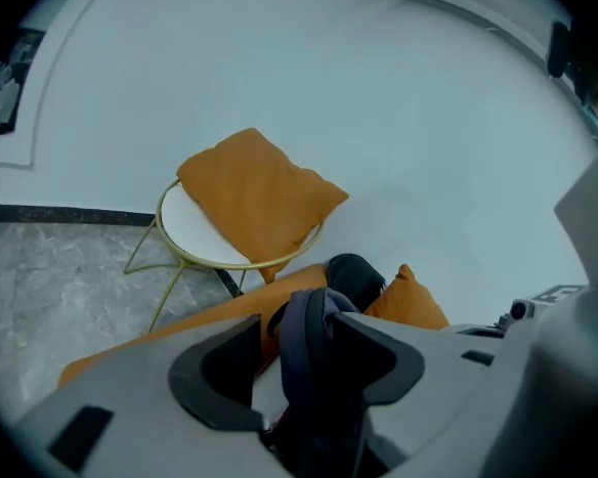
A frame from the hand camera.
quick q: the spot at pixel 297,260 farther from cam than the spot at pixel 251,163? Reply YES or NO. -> YES
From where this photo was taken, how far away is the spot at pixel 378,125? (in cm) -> 49.1 cm
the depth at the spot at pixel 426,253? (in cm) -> 45.8 cm
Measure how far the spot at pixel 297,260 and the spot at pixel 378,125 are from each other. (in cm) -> 64.8 cm
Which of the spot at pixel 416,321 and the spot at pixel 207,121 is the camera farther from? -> The spot at pixel 207,121
